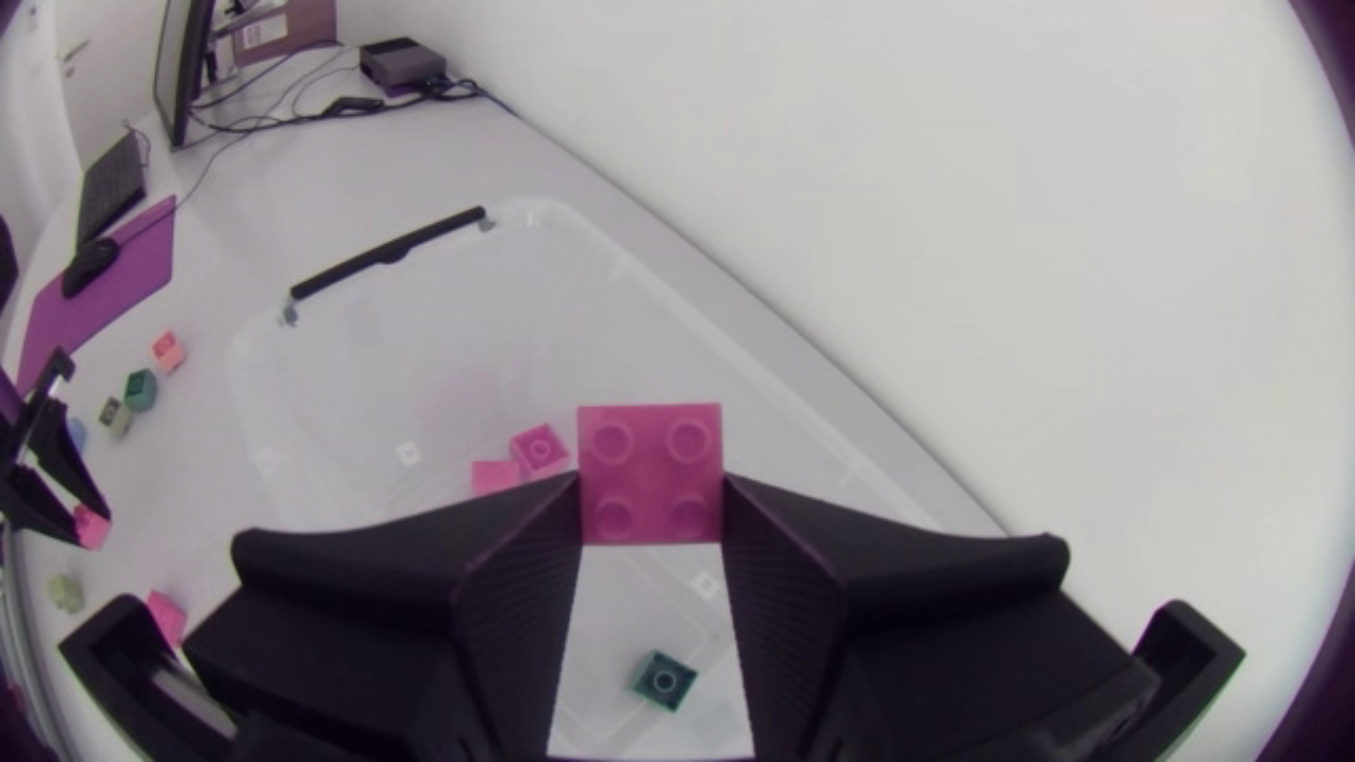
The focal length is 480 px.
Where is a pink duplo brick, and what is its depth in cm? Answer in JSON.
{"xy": [651, 447], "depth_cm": 9.6}
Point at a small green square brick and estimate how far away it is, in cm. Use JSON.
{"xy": [665, 678], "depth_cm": 24.0}
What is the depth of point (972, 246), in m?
0.332
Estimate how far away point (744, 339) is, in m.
0.465
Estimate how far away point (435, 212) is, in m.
0.489
